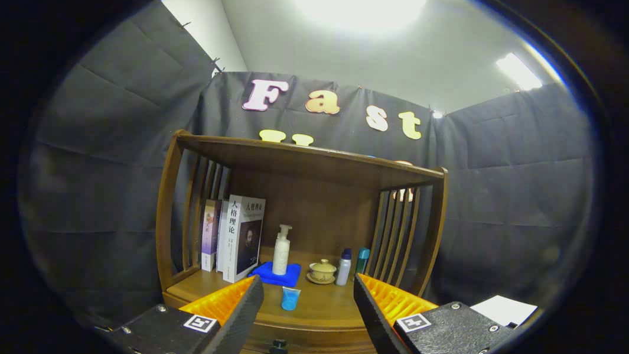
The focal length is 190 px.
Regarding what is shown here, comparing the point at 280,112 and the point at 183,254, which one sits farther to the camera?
the point at 280,112

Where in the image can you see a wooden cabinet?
(172,224)

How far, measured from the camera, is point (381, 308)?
81 mm

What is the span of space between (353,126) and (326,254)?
103.8 centimetres

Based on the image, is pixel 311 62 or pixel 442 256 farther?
pixel 311 62

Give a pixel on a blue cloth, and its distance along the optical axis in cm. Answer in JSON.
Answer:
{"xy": [279, 273], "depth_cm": 48.8}

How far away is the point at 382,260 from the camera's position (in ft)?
1.682

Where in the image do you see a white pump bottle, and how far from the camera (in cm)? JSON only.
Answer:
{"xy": [281, 250], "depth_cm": 51.2}

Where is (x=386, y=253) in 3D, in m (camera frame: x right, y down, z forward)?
(0.211, 0.246, 0.489)

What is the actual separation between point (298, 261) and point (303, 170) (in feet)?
1.225

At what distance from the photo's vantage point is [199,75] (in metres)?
1.086

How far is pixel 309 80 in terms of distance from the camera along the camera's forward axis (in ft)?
4.858

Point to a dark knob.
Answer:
(279, 347)

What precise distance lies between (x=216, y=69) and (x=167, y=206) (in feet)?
5.618

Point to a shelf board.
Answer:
(308, 161)

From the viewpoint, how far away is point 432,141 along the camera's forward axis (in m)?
1.271

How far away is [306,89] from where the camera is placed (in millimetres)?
1441

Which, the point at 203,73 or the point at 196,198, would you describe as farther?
the point at 203,73

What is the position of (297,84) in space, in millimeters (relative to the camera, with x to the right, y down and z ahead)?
(-134, -902, 1454)

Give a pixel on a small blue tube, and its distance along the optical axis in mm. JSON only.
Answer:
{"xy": [290, 298], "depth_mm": 332}

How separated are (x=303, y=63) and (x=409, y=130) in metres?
2.094

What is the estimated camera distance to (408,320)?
5.6 centimetres

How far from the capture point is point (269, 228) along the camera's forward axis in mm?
622
